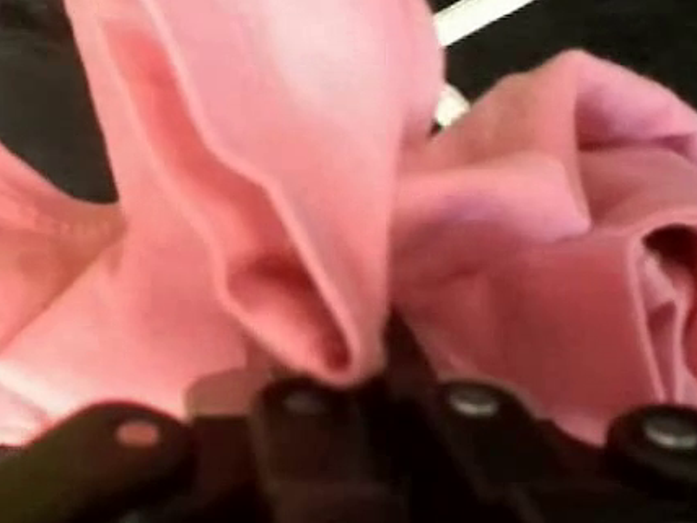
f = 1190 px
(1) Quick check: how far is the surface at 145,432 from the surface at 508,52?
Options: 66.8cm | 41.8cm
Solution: 41.8cm
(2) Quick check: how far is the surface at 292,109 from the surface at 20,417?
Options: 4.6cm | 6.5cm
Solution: 6.5cm
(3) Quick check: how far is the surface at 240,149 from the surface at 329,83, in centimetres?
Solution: 1.5cm
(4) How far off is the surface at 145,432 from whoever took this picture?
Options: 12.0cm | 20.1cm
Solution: 12.0cm
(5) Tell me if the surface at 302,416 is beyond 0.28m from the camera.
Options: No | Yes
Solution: No
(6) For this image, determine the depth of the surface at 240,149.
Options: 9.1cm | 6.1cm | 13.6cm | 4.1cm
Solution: 13.6cm
